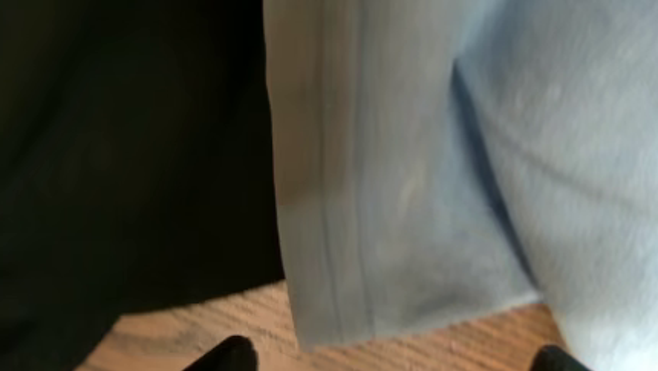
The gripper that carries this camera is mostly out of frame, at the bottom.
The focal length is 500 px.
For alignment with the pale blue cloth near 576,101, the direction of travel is right.
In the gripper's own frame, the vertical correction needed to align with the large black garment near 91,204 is 22 mm up.
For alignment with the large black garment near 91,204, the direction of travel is left.
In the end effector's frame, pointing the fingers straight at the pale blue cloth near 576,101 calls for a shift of 34 mm right and 46 mm up.
